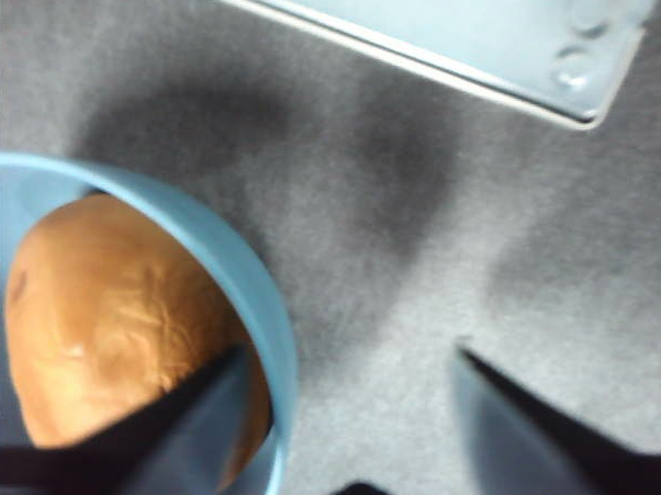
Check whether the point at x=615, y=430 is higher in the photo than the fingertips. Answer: No.
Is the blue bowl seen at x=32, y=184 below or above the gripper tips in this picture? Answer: Above.
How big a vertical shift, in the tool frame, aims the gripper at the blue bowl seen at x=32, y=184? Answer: Up: 0.044 m.
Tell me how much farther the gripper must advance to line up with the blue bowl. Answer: 0.014 m.
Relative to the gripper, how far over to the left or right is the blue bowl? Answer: Left: 0.085 m.
